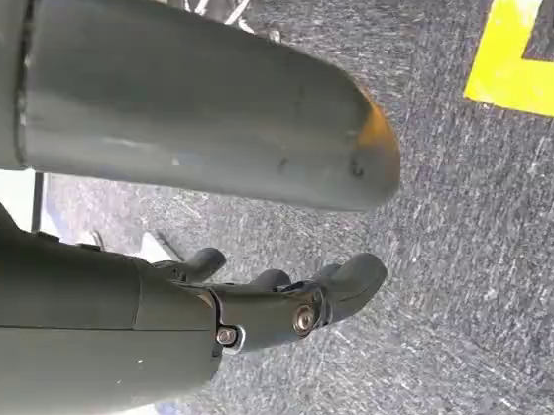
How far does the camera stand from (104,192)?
1.59 metres

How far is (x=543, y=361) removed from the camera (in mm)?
503

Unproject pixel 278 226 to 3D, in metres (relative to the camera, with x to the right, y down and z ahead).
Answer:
(0.003, 0.037, 0.851)

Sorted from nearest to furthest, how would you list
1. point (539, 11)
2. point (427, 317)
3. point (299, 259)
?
point (539, 11) → point (427, 317) → point (299, 259)

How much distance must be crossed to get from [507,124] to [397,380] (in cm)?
39.9

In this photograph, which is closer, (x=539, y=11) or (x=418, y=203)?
(x=539, y=11)

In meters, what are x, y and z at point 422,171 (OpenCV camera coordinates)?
(0.205, -0.051, 0.610)

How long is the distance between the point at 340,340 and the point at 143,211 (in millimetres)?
828

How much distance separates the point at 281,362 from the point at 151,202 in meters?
0.66

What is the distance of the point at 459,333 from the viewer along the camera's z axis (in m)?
0.58

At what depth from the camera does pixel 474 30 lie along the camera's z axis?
545 mm

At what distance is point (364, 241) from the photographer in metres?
0.69

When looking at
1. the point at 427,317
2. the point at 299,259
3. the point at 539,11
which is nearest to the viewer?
the point at 539,11

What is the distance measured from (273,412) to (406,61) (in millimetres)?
716

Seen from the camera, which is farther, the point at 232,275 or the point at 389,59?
the point at 232,275

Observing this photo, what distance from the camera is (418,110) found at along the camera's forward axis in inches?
24.04

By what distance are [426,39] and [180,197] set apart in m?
0.75

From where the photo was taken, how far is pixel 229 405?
1.01 meters

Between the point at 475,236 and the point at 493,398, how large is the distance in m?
0.21

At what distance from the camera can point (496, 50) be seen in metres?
0.53

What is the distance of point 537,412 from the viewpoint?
0.51 m

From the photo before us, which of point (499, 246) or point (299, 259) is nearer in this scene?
point (499, 246)

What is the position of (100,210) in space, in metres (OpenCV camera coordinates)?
(-0.682, 0.011, 1.635)
